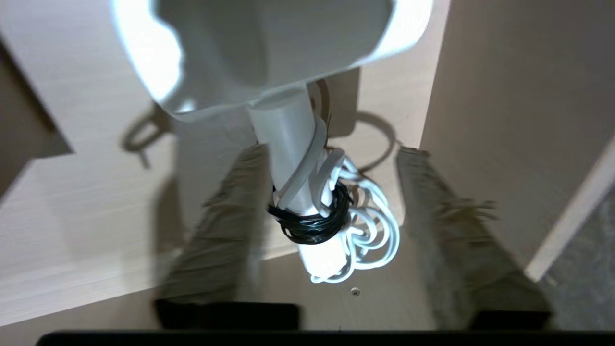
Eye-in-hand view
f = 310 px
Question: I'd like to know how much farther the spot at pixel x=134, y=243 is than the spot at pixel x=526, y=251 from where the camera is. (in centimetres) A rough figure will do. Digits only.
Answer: 6

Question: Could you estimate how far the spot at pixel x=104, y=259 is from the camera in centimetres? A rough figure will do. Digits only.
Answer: 23

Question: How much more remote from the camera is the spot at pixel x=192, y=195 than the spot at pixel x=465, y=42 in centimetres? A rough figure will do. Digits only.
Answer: 4

